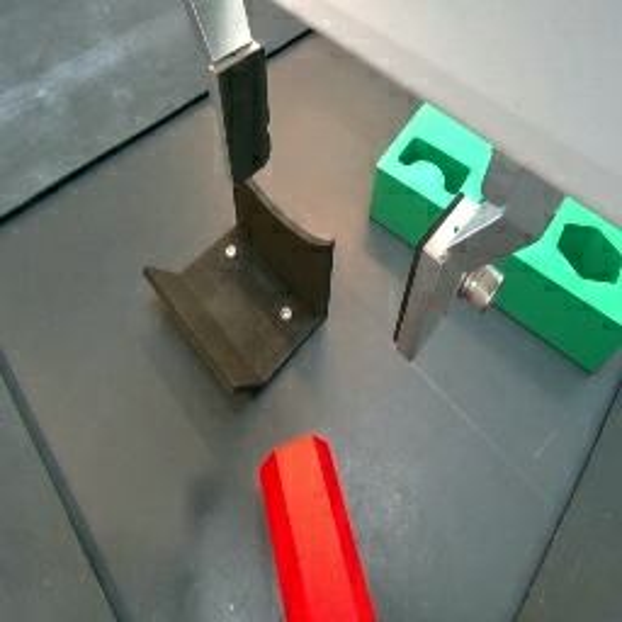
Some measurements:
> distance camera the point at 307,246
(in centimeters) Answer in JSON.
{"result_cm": 30.2}
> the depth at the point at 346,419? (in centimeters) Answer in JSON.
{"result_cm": 30.1}
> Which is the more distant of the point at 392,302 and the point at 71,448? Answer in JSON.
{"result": "point at 392,302"}
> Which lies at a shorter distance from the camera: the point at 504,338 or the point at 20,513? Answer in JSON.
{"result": "point at 20,513"}
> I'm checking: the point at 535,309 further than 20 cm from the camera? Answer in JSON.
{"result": true}
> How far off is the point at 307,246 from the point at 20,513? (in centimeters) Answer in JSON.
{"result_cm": 23.7}
